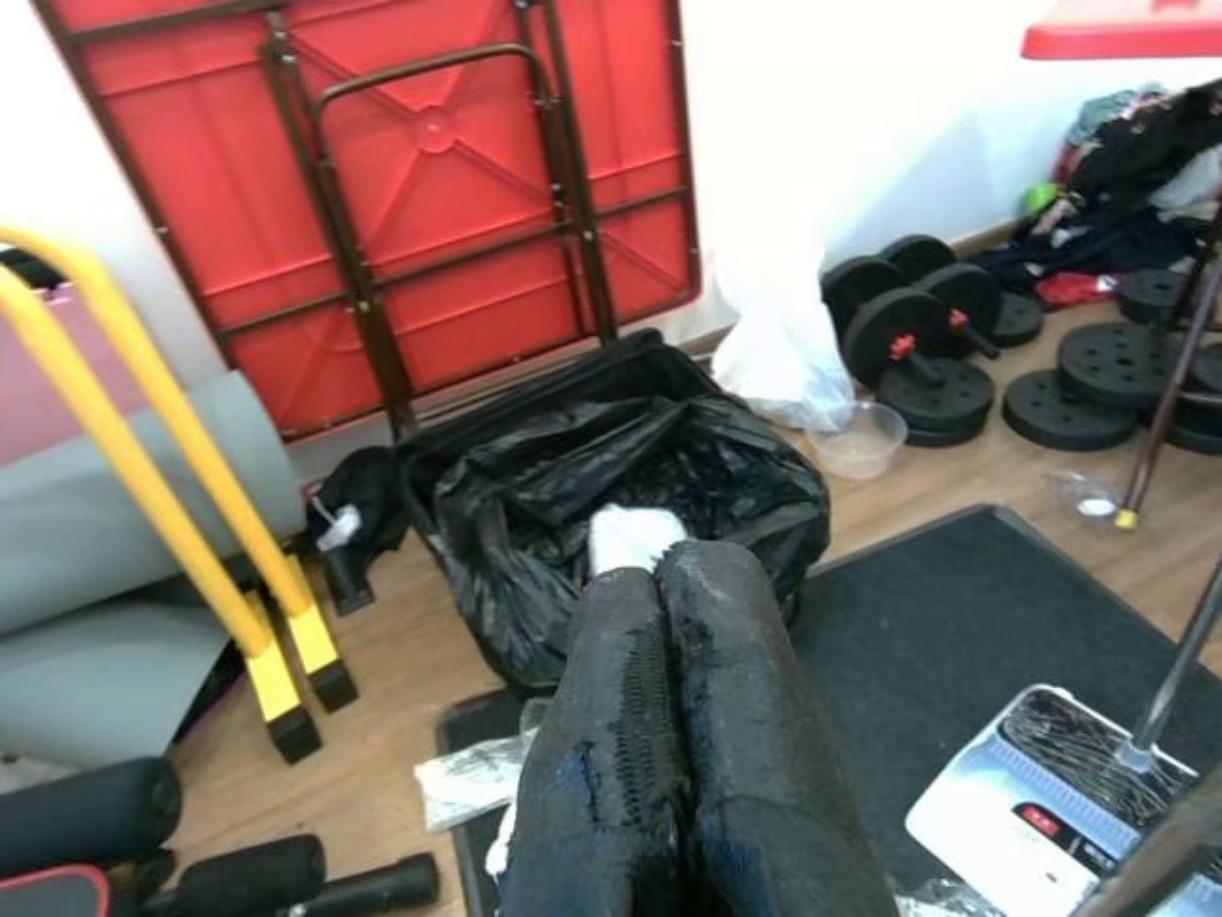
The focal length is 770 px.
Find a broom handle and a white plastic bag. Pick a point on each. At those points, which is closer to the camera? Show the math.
Broom handle: at (1186, 654), depth ≈ 68.1 cm
White plastic bag: at (778, 362), depth ≈ 132.9 cm
Comparison: 68.1 < 132.9
Closer to the camera: broom handle
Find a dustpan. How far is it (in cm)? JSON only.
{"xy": [1037, 812], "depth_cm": 78.9}
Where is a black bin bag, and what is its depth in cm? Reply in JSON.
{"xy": [631, 428], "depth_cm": 104.9}
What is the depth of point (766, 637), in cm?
7.5
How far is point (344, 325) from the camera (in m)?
1.156
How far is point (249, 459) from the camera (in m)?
1.022
